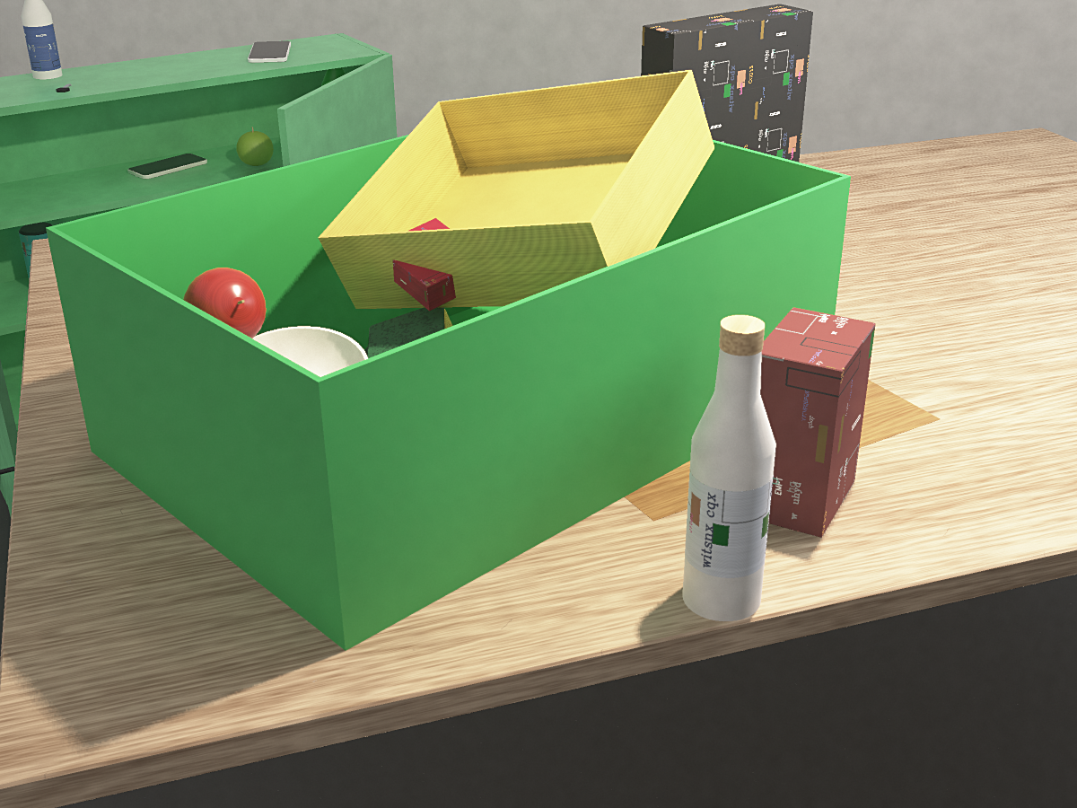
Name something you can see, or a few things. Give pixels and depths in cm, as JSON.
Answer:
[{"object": "bottle", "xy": [731, 483], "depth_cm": 88.3}, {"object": "box", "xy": [814, 413], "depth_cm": 98.9}]

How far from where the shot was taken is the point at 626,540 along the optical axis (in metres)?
1.036

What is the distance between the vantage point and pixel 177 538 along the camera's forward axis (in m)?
1.042

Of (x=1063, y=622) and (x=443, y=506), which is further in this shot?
(x=1063, y=622)

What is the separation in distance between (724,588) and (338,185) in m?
0.590

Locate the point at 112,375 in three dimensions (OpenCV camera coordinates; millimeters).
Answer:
(-362, -24, 1066)

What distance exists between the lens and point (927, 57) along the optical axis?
3.388 metres

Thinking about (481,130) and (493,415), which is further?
(481,130)

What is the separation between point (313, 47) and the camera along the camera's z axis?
2.570m

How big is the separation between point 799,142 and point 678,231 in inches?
8.70

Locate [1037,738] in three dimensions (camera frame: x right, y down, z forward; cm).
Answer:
(77.4, 51.8, 194.5)

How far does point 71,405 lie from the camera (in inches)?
49.20

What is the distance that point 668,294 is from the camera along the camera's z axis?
1.037 metres

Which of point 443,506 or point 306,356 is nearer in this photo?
point 443,506

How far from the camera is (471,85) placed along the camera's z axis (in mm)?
3712

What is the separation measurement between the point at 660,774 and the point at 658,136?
112.2 centimetres

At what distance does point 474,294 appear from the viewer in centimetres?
110.8

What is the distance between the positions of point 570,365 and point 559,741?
1113mm
